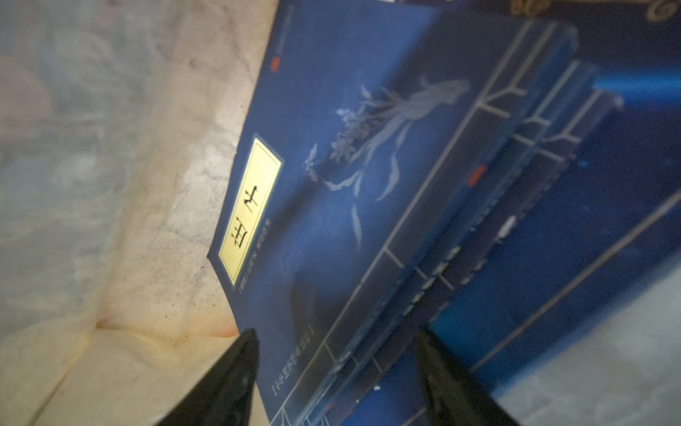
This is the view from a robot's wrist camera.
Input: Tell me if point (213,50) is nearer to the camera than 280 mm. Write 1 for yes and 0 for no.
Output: 1
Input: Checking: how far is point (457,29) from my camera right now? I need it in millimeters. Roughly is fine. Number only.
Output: 71
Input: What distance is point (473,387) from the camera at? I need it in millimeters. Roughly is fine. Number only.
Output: 66
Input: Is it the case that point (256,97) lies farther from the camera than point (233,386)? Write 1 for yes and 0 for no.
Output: 1
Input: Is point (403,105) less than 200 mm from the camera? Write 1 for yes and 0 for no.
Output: 1
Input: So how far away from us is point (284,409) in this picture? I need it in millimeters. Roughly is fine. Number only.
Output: 122
